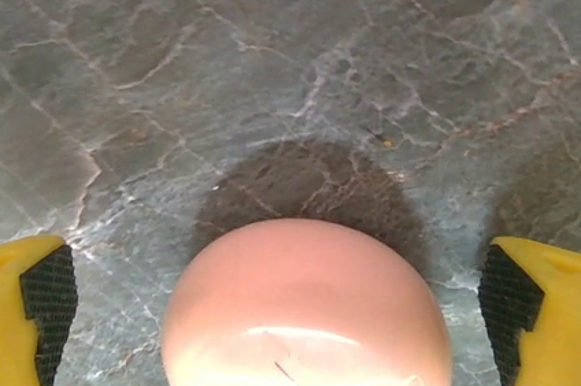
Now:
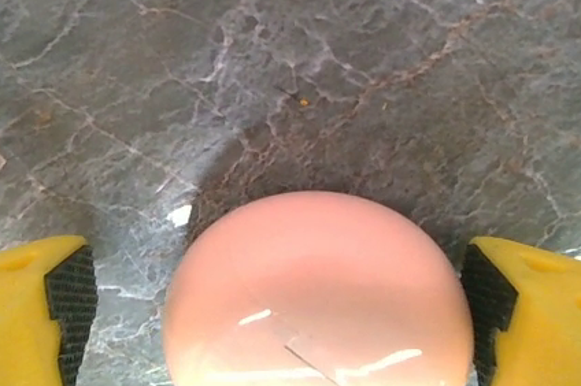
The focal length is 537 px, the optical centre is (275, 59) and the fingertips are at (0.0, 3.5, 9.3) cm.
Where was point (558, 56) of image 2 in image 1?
out of view
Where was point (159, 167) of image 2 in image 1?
[242, 190]
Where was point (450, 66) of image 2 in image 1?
[536, 121]
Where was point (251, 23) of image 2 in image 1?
[344, 67]
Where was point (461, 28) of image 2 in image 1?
[551, 86]
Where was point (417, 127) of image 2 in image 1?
[497, 176]
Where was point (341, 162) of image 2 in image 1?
[418, 201]
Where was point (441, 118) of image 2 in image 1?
[522, 169]
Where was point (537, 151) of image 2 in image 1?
out of view
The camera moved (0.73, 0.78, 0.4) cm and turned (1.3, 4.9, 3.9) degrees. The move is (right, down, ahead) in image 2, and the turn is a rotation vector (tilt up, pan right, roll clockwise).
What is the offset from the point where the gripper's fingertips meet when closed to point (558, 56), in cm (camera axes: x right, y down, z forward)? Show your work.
Match in image 1: out of view, so can't triangulate
Depth by eye: about 8.0 cm
Right of the camera = (x - centre x) * depth / focal length = (558 - 275) * 8.0 / 537 = 4.2 cm
Down from the camera = (y - centre y) * depth / focal length = (56 - 59) * 8.0 / 537 = 0.0 cm
Offset = (right, down, depth) - fingertips = (4.2, 0.0, 8.0) - (0.0, 3.5, 9.3) = (4.2, -3.5, -1.3) cm
Would closing now pinch that exact spot? no
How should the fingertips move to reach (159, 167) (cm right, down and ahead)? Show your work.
Match in image 1: (242, 190)
Lens distortion: small
With the camera's turn undone = (242, 190) rotated by (-1.3, -4.9, -3.9) degrees = (205, 208)
Shift in x = 205 - 159 = 46 px
Pixels from centre = 205 - 275 = -70 px
Depth = (focal length * move right - pixels from centre * move ahead) / shift = (537 * 0.73 - (-70) * 0.4) / 46 = (392.01 - (-28)) / 46 = 420.01 / 46 = 9.1 cm
Right of the camera = (x - centre x) * depth / focal length = (159 - 275) * 9.1 / 537 = -2.0 cm
Down from the camera = (y - centre y) * depth / focal length = (167 - 59) * 9.1 / 537 = 1.8 cm
Offset = (right, down, depth) - fingertips = (-2.0, 1.8, 9.1) - (0.0, 3.5, 9.3) = (-2.0, -1.7, -0.2) cm
Would closing now pinch that exact spot? maybe
